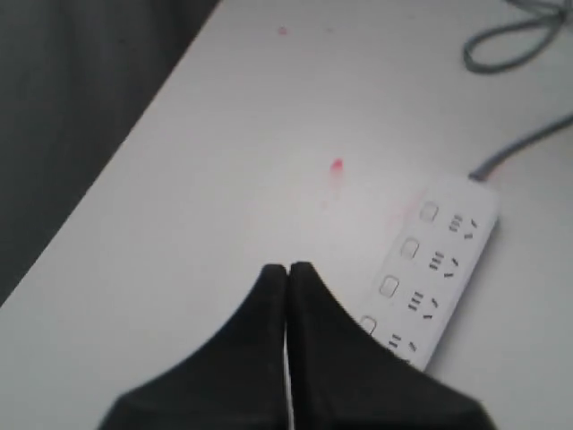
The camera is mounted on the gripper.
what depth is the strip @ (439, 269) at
39 cm
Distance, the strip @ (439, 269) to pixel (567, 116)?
24 cm
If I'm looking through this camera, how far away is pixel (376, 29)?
62 cm
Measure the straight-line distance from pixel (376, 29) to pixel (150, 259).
43 cm
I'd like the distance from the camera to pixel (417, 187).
48 cm
